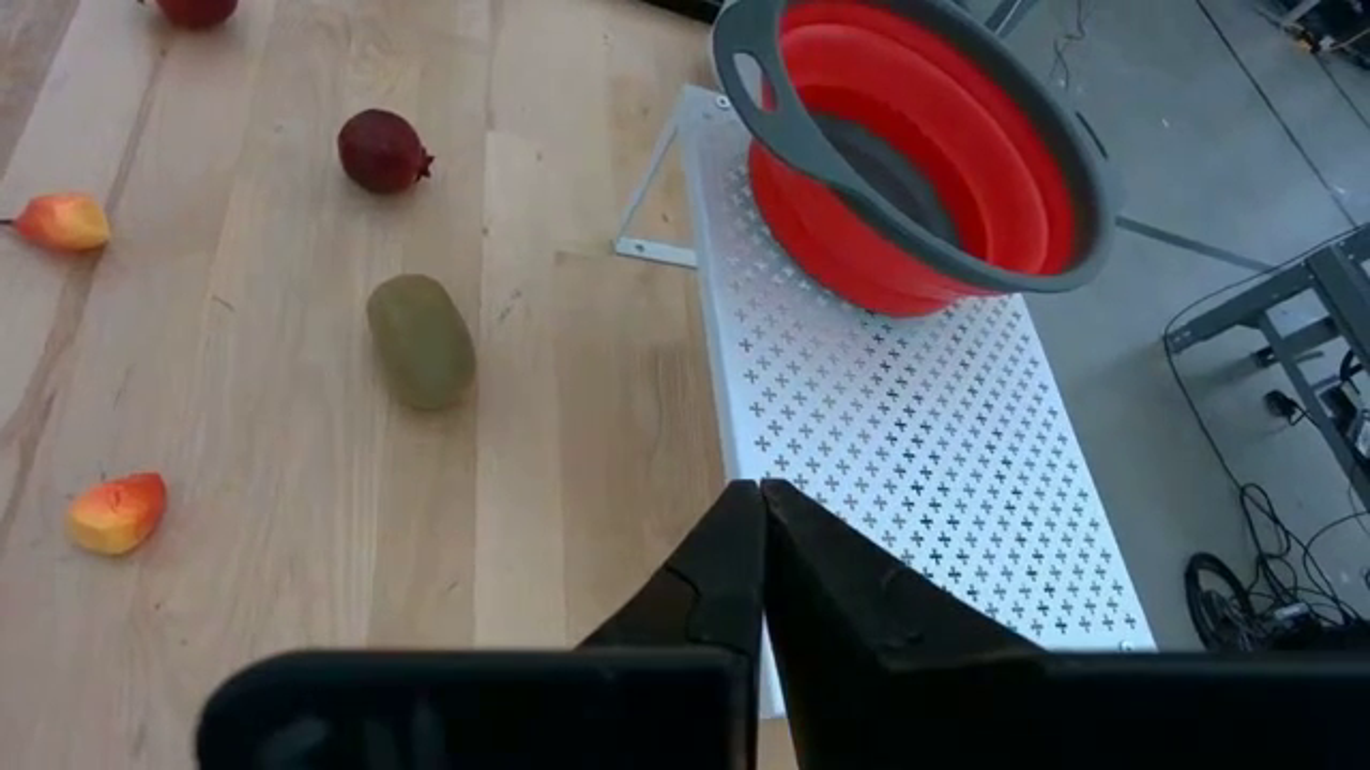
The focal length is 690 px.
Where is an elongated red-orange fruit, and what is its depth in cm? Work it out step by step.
Pixel: (116, 512)
Opposite edges: (107, 481), (129, 548)
Apparent size = sqrt((129 - 107)^2 + (548 - 481)^2) = 71 px
Actual size: about 2.9 cm
Depth = focal length * actual size / apparent size = 690 * 2.9 / 71 = 28.2 cm
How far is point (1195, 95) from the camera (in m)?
3.59
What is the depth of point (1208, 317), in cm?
228.1
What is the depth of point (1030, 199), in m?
0.37
